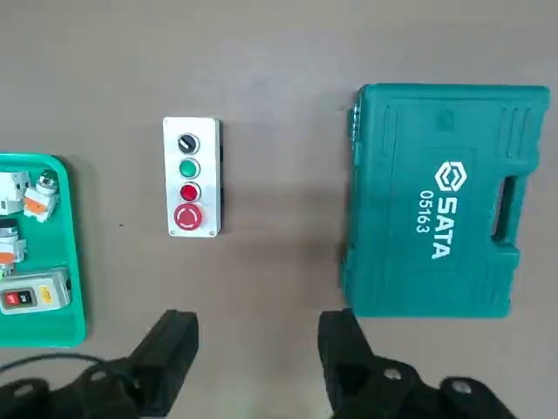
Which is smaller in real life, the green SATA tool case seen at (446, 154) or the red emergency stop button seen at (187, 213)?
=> the red emergency stop button
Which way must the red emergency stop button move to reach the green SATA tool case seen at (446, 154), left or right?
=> right
